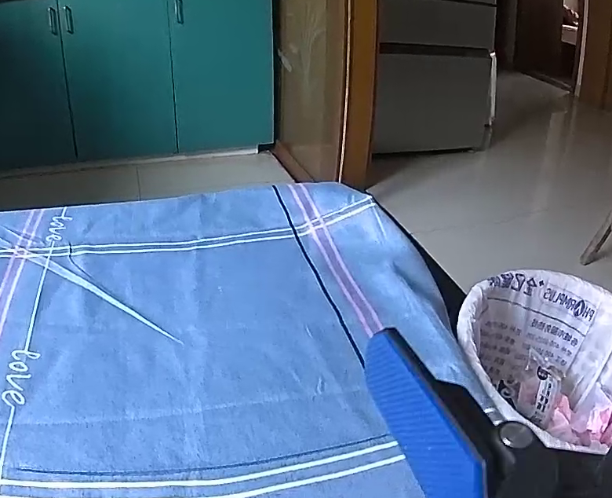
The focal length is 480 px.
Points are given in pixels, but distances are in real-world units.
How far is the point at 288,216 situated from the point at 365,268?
0.134m

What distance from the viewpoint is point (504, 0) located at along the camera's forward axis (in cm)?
415.7

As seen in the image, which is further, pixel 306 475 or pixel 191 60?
pixel 191 60

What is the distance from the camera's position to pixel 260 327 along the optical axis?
0.432 m

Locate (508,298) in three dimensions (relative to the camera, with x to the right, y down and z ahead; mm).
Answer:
(250, 63, 549)

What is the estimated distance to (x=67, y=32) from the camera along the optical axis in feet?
4.905

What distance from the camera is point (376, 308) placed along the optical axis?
1.547ft

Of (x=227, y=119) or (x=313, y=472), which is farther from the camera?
(x=227, y=119)

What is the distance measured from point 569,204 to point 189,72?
170.7cm

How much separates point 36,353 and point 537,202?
6.443 feet

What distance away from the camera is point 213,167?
192.4 centimetres

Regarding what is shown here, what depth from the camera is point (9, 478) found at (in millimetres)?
258

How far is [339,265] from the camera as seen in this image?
52.9 cm

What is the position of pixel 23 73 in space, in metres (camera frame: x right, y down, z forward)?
(-1.038, -0.663, 1.502)

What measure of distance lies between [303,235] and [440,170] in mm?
1651

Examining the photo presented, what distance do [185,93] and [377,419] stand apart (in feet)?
5.622

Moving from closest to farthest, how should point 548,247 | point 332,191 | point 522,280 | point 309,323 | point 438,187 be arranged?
1. point 309,323
2. point 522,280
3. point 332,191
4. point 548,247
5. point 438,187

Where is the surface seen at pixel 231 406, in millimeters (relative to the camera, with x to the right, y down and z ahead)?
(-51, 120, 351)

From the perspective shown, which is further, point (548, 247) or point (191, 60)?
point (191, 60)

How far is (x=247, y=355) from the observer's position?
1.312 feet

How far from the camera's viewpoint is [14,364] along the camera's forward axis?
347mm

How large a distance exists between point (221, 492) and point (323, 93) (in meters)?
1.421

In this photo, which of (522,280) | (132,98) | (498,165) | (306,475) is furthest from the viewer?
(498,165)
